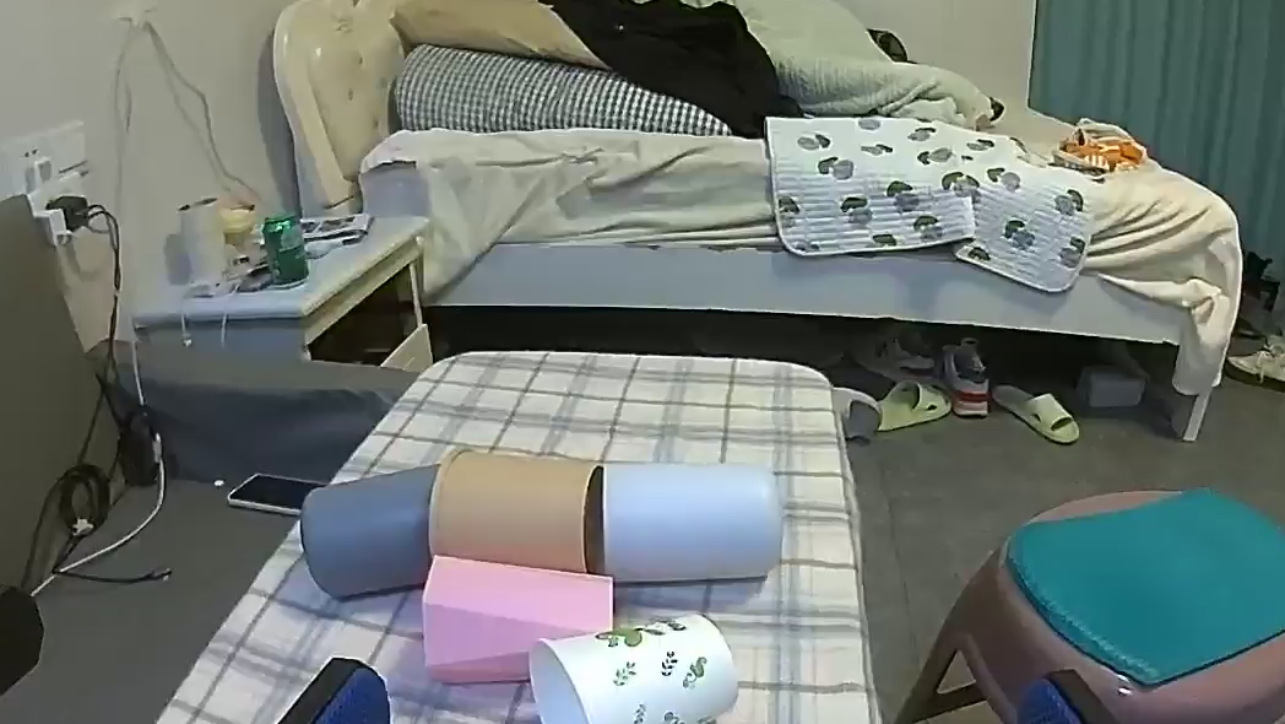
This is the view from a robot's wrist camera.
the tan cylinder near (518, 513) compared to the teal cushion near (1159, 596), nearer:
tan cylinder
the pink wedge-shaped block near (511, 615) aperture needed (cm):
5.8
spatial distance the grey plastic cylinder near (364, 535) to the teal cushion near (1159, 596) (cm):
55.8
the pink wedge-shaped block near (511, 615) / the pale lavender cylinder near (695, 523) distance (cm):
11.8
